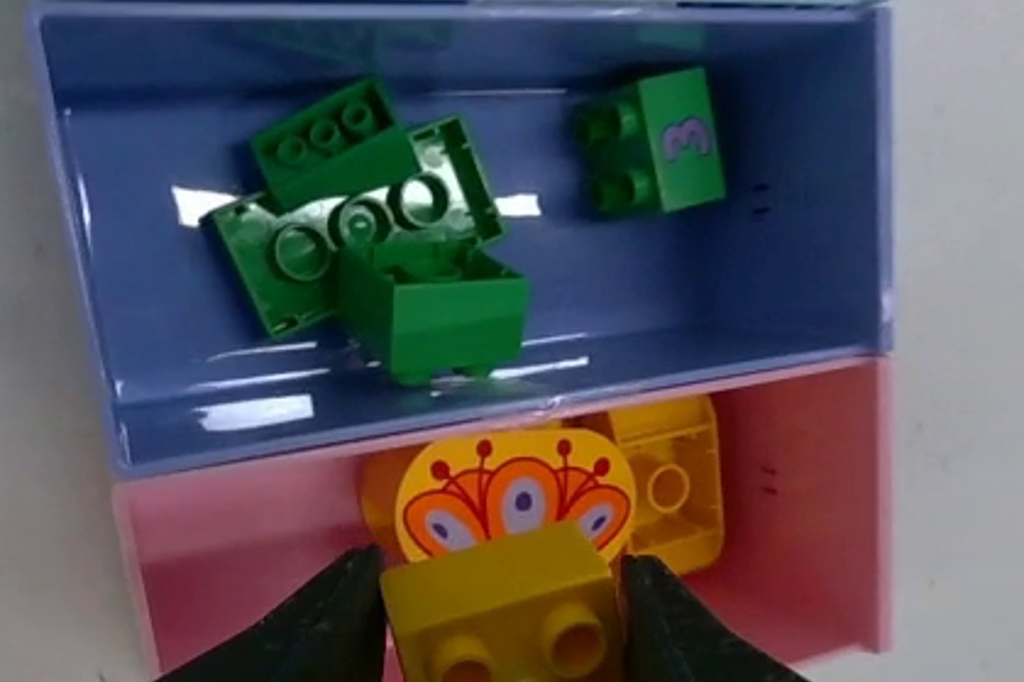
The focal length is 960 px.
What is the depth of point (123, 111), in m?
0.207
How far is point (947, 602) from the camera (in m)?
0.350
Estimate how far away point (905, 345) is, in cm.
31.9
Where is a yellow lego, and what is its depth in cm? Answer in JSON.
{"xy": [507, 627], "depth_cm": 13.4}
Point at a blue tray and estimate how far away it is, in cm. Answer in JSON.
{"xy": [766, 279], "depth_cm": 24.7}
